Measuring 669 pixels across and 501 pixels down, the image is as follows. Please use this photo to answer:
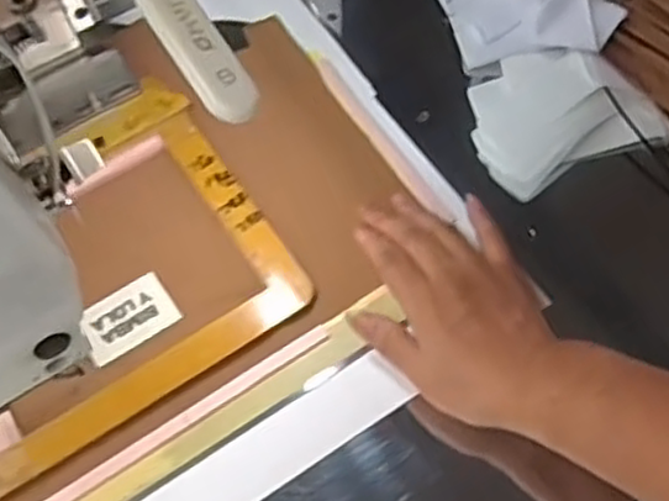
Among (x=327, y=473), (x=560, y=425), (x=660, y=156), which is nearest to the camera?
(x=560, y=425)

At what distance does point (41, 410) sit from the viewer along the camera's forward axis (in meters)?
0.521

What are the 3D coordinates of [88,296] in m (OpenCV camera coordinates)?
(-0.160, 0.031, 0.565)

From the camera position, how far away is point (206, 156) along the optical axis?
0.594 m

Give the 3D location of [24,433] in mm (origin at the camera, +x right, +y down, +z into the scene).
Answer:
(-185, 110, 516)

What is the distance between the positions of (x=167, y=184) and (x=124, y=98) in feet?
0.236

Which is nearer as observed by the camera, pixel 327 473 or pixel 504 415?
pixel 504 415

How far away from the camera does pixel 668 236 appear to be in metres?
0.594

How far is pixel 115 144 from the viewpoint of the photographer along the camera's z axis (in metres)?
0.599

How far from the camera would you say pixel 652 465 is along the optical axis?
403 mm

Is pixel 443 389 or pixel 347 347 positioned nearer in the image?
pixel 443 389

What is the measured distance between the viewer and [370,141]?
60.5 centimetres

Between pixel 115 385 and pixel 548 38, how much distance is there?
14.78 inches

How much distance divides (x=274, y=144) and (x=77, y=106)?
0.147 m

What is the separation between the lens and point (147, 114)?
60.9 cm

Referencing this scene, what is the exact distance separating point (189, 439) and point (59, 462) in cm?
7.8

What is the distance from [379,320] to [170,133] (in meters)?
0.210

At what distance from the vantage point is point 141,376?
20.94 inches

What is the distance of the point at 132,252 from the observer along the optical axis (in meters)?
0.577

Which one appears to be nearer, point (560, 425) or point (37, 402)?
point (560, 425)

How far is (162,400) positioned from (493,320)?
21.0 cm

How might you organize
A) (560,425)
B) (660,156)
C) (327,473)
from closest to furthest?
(560,425), (327,473), (660,156)

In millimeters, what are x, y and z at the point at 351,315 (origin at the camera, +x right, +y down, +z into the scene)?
(10, 40, 515)
